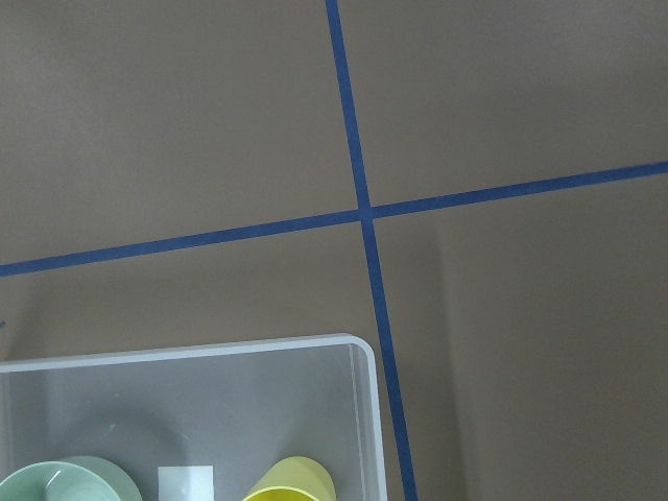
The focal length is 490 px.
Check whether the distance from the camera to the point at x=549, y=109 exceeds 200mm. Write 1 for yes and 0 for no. 1
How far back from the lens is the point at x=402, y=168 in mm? 393mm
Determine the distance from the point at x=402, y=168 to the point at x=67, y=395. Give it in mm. 331mm
